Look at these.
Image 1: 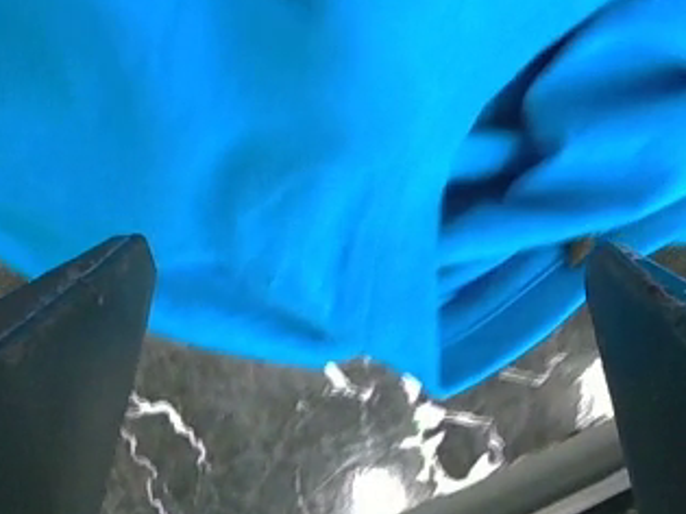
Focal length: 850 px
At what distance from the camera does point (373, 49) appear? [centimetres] 17.4 cm
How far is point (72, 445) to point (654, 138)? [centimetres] 15.6 cm
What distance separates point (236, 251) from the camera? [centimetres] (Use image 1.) 20.2 cm
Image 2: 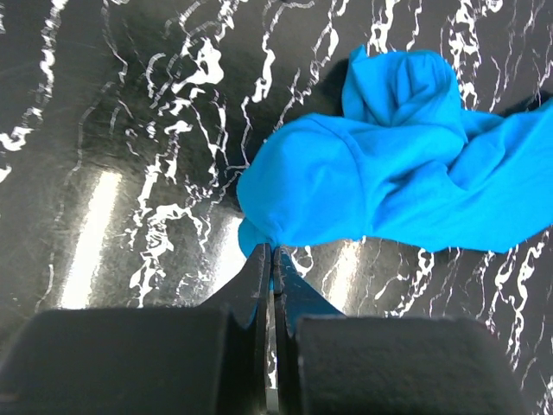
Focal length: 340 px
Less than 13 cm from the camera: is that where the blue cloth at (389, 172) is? no
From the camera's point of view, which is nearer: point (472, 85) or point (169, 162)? point (169, 162)
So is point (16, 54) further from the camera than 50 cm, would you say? no
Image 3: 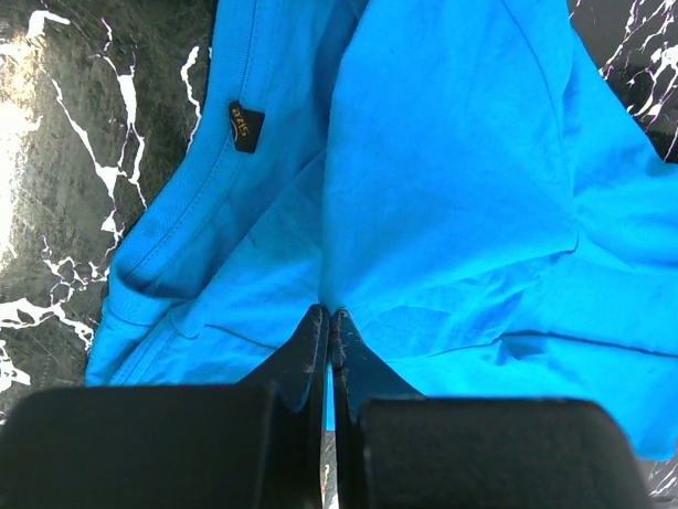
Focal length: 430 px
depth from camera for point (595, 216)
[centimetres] 27.1 cm
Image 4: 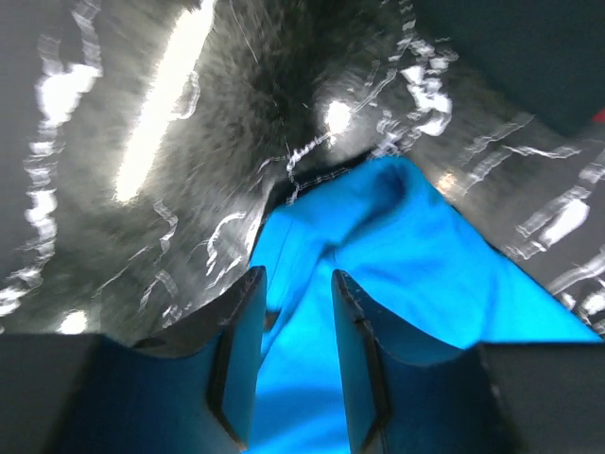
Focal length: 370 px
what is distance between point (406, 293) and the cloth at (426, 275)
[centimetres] 1.4 cm
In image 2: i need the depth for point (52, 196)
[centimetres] 27.9 cm
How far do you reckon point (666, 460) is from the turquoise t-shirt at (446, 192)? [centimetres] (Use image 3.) 58.6 cm
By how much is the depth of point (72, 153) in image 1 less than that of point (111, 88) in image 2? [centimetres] 10.6 cm
